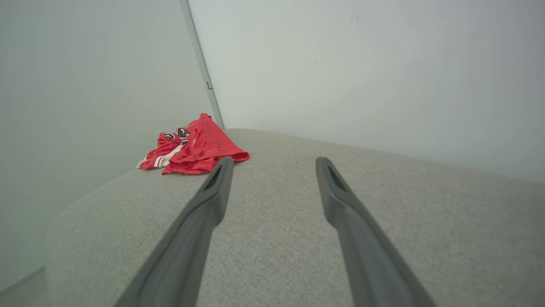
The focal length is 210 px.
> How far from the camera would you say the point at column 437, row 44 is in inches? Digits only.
15.9
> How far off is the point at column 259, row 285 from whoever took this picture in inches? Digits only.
7.9
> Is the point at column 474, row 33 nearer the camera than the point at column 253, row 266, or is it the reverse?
point at column 253, row 266
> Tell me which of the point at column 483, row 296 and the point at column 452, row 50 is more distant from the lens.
point at column 452, row 50
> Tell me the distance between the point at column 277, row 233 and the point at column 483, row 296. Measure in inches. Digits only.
7.6
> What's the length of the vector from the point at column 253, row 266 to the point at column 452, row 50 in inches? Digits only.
20.7
